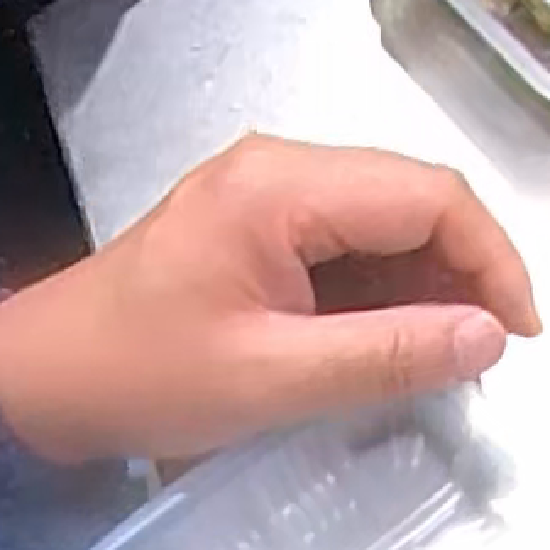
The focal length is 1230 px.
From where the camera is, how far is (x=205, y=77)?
42.7 cm

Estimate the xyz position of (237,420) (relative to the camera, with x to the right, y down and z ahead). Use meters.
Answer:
(-0.009, 0.036, 0.306)

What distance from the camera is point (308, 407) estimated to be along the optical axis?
30.1 centimetres

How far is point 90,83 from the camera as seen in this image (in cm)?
43.8

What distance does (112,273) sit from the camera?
0.305 metres

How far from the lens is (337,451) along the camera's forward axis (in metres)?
0.328

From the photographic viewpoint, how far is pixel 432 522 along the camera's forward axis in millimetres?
316

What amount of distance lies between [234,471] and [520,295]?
0.085 meters

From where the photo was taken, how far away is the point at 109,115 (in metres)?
0.423

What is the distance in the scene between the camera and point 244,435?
31.0 centimetres

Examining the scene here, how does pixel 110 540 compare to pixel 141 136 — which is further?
pixel 141 136

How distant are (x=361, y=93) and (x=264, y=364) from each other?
164 mm

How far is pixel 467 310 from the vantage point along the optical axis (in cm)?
30.3

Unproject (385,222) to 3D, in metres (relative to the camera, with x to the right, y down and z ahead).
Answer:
(0.027, -0.013, 0.299)

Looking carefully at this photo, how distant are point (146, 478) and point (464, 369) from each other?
84mm

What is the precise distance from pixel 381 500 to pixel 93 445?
7.6cm

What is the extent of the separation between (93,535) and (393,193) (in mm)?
112

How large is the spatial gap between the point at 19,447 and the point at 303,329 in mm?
77

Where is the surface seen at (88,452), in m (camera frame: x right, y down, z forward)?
(-0.046, 0.044, 0.314)
